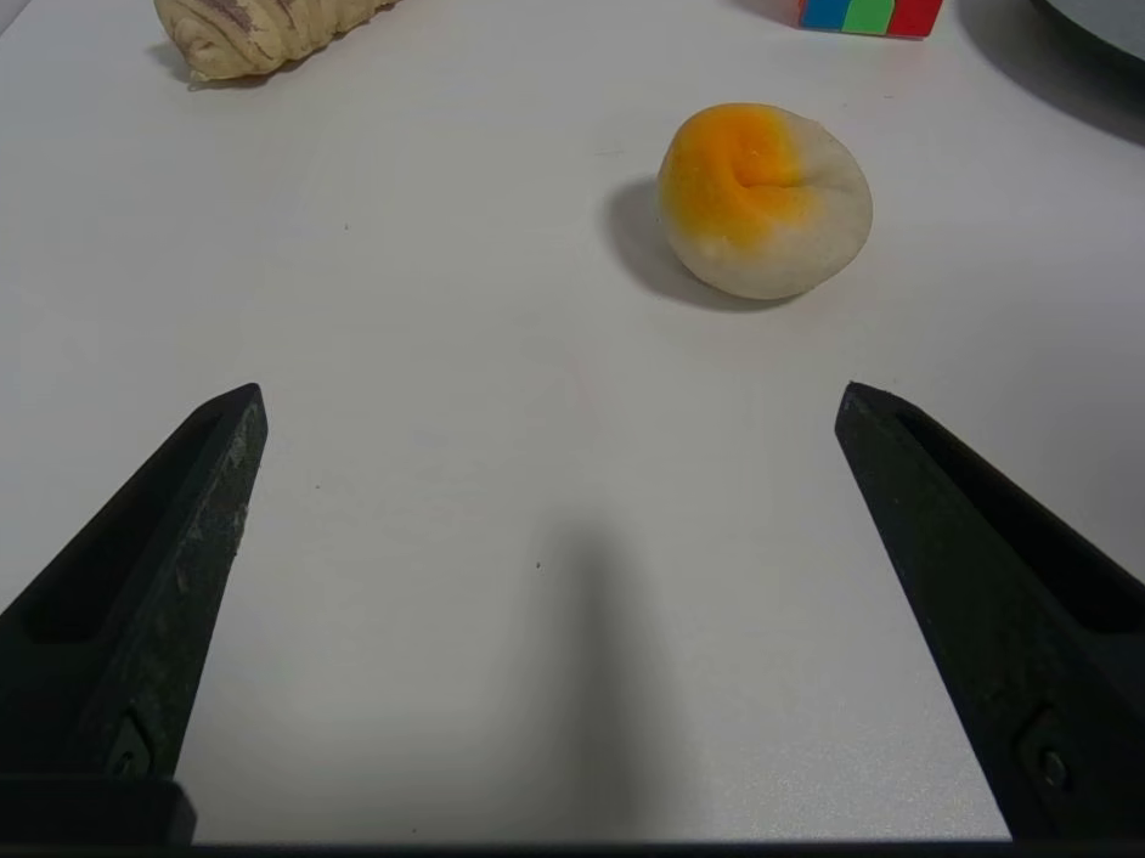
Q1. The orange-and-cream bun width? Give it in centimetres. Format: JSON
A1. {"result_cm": 6.3}

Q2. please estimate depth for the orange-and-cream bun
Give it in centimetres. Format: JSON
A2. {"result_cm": 22.0}

